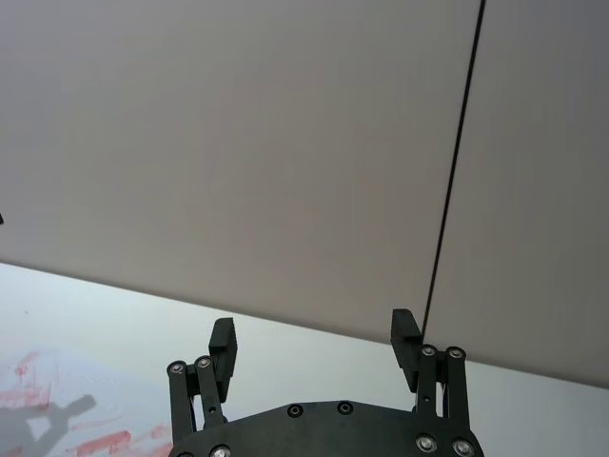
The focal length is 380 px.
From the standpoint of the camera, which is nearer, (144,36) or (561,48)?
(561,48)

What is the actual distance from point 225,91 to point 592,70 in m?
0.33

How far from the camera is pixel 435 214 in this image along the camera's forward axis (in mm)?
384

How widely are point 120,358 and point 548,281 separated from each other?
469mm

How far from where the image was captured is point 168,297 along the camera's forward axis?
53.2 cm

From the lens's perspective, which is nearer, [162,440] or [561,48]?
[561,48]

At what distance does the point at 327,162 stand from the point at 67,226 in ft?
1.30

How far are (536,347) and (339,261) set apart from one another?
0.24 metres

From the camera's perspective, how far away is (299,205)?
16.59 inches

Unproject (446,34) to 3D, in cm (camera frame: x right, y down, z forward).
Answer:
(12.4, -16.8, 32.1)

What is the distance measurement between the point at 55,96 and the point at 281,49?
11.55 inches

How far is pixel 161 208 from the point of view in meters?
0.48

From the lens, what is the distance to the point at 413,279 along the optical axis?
0.42 m

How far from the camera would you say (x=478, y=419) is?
363 mm

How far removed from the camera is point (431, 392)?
0.12 m

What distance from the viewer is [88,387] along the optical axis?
1.264 ft

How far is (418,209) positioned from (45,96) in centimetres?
46.3

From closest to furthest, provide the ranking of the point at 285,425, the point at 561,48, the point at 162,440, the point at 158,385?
the point at 285,425 → the point at 561,48 → the point at 162,440 → the point at 158,385

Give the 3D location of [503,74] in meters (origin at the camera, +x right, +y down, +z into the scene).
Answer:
(0.174, -0.133, 0.320)

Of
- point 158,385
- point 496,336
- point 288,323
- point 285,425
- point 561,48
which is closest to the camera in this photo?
point 285,425

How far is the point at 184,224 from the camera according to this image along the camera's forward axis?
476 mm

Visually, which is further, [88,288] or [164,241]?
[88,288]

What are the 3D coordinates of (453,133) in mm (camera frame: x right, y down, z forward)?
(141, -89, 349)
